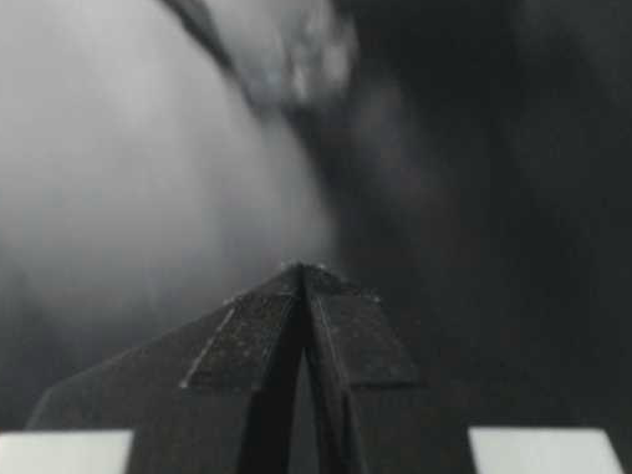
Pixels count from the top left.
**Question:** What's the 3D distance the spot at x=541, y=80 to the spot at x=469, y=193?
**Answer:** 2.7 inches

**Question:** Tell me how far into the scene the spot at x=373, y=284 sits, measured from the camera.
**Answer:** 15.5 inches

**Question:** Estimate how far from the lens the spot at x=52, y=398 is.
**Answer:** 3.4 inches

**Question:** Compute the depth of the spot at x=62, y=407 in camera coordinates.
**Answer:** 3.3 inches

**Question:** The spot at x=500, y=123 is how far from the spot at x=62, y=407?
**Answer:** 13.7 inches

